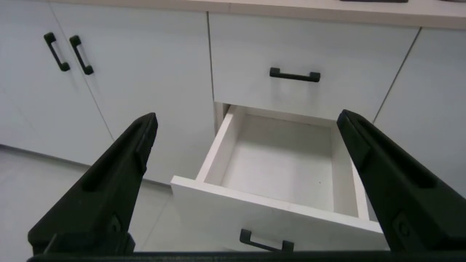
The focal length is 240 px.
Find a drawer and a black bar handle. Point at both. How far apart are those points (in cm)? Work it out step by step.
Drawer: pixel (353, 52), depth ≈ 45.0 cm
Black bar handle: pixel (245, 236), depth ≈ 45.5 cm
Offset in the image plane ≈ 40.5 cm
Depth offset = 45.5 - 45.0 = 0.5 cm
Straight-line distance = √(offset in the image plane² + depth offset²) = √(40.5² + 0.5²) = 40.5 cm
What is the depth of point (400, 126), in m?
0.523
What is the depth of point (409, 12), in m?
0.387
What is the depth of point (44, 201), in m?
0.967
